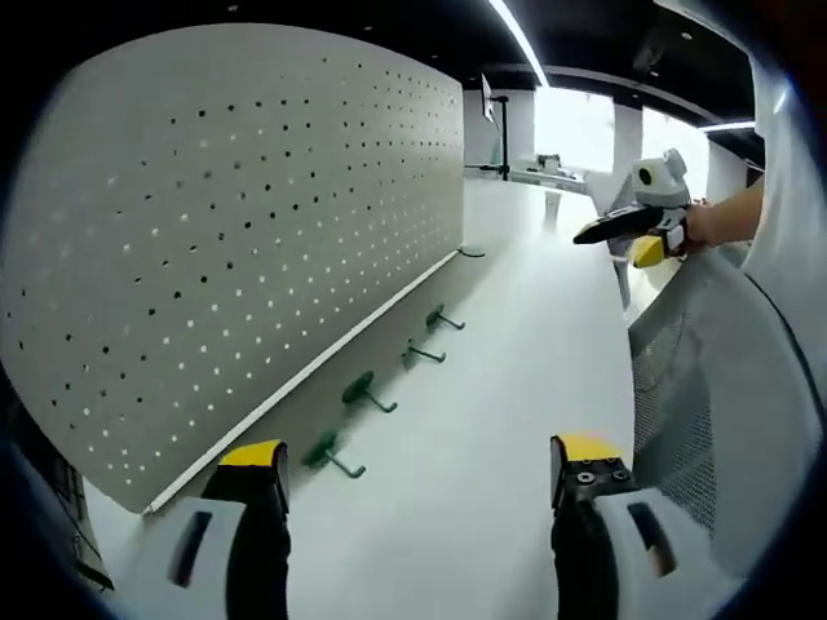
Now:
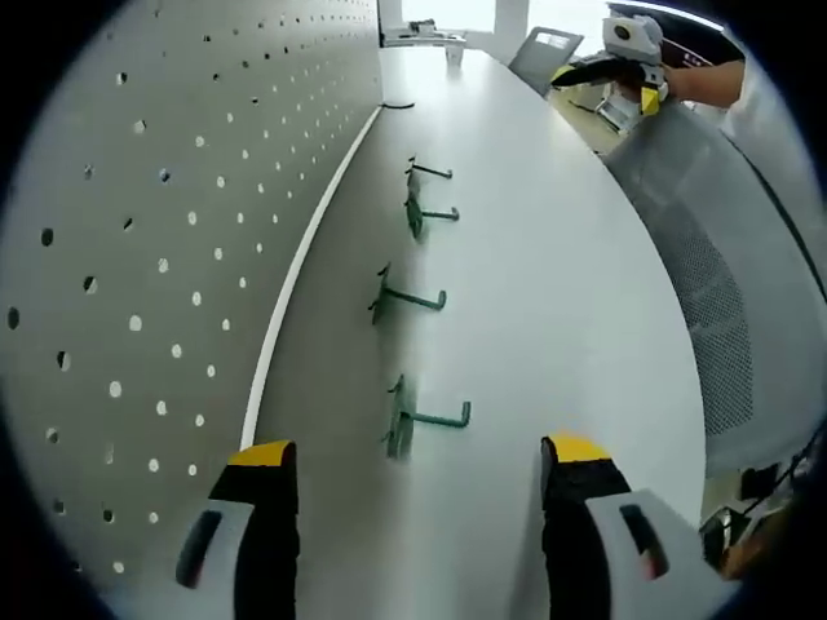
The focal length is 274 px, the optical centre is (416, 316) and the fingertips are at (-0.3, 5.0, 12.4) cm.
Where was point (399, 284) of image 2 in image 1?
[373, 390]
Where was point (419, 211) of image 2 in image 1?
[412, 348]
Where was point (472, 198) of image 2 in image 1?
[473, 346]
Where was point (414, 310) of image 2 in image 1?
[372, 406]
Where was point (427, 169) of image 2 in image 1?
[445, 319]
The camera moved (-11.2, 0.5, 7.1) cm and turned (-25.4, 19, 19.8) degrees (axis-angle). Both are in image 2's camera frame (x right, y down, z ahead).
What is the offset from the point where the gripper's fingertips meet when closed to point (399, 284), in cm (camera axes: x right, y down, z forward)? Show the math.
In image 1: (373, 390)
Lens distortion: small
Corrected for the turn = (373, 390) rotated by (25.4, -19, -19.8) degrees = (284, 297)
Parallax in x = 284 − 399 = -115 px
Pixels from centre = 284 − 416 = -132 px
Depth = (focal length × move right − pixels from centre × move ahead) / parallax = (274 × (-11.2) − (-132) × 7.1) / (-115) = (-3068.8 − (-937.2)) / (-115) = -2131.6 / (-115) = 18.5 cm
Right of the camera = (x − centre x) × depth / focal length = (399 − 416) × 18.5 / 274 = -1.1 cm
Down from the camera = (y − centre y) × depth / focal length = (284 − 316) × 18.5 / 274 = -2.2 cm
From the fingertips = (right, down, depth) − fingertips = (-1.1, -2.2, 18.5) − (-0.3, 5.0, 12.4) = (-0.8, -7.2, 6.1) cm
Between the fingers? no
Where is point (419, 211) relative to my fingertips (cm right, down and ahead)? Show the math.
In image 1: (412, 348)
Lens distortion: small
Corrected for the turn = (412, 348) rotated by (25.4, -19, -19.8) degrees = (305, 239)
Parallax in x = 305 − 419 = -114 px
Pixels from centre = 305 − 416 = -111 px
Depth = (focal length × move right − pixels from centre × move ahead) / parallax = (274 × (-11.2) − (-111) × 7.1) / (-114) = (-3068.8 − (-788.1)) / (-114) = -2280.7 / (-114) = 20.0 cm
Right of the camera ≈ 0.2 cm
Down from the camera ≈ -8.1 cm
From the fingertips = (right, down, depth) − fingertips = (0.2, -8.1, 20.0) − (-0.3, 5.0, 12.4) = (0.5, -13.1, 7.6) cm
Between the fingers? no
